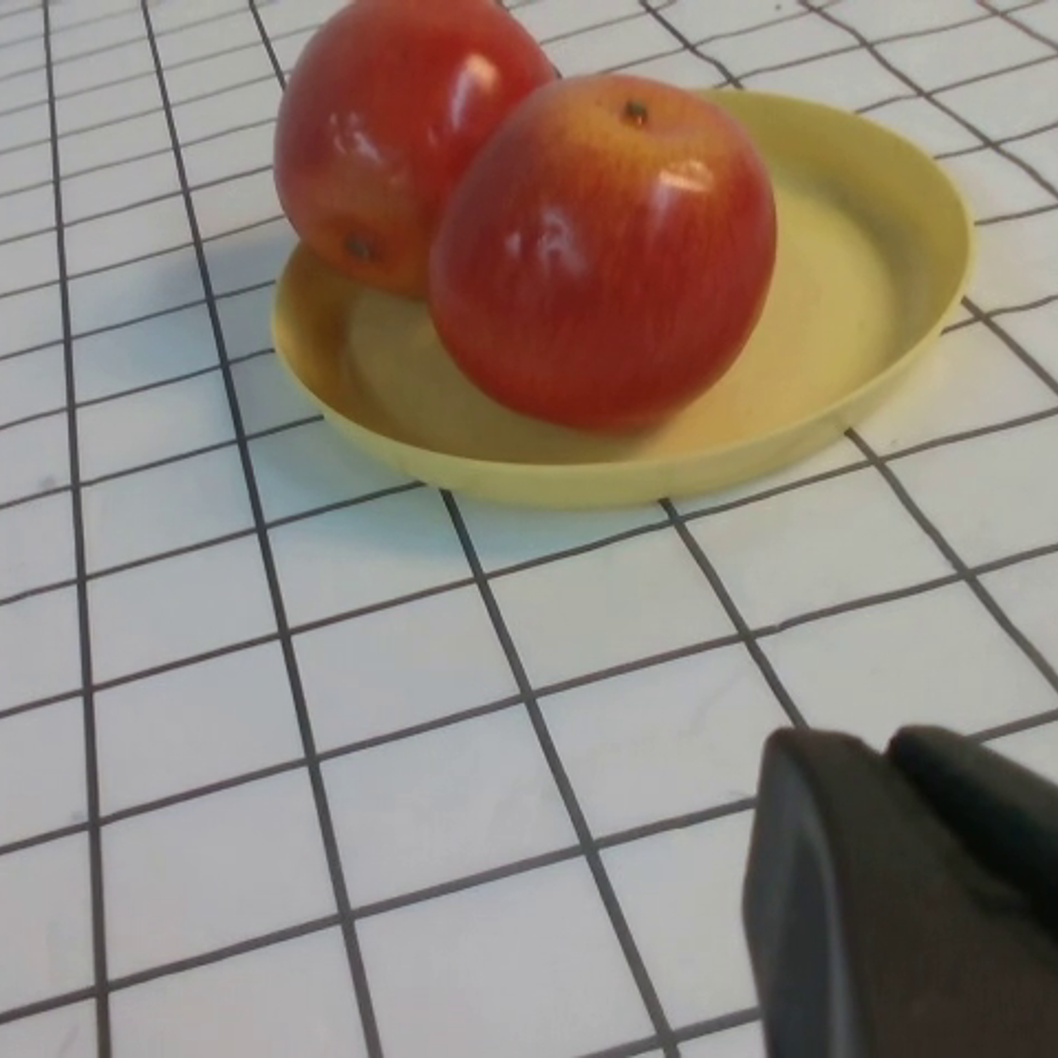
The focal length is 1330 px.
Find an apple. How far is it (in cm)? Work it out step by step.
Position in the image: (602, 265)
Endpoints: (549, 422), (662, 83)
Size in pixels = sqrt((662 - 549)^2 + (422 - 83)^2) = 357 px
Real size: about 8.0 cm
Distance from the camera = focal length * real size / size in pixels = 1330 * 8.0 / 357 = 29.8 cm
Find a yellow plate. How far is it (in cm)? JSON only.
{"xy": [876, 221], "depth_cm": 36.7}
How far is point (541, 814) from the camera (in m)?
0.263
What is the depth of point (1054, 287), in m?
0.345
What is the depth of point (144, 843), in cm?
27.8
